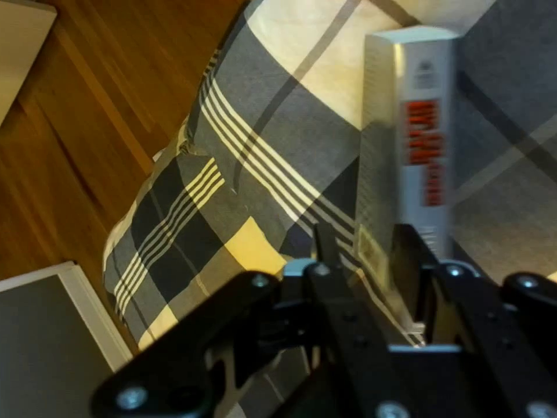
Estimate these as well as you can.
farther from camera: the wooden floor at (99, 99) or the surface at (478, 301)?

the wooden floor at (99, 99)

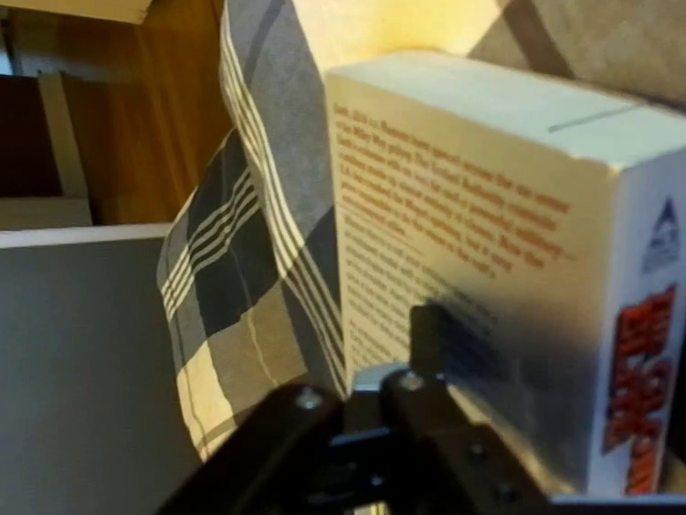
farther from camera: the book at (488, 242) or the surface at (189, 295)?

the surface at (189, 295)

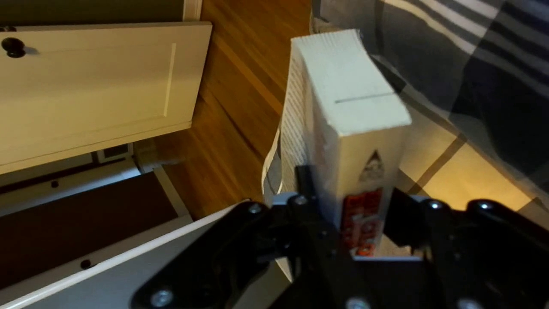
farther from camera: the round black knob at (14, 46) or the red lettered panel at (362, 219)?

the round black knob

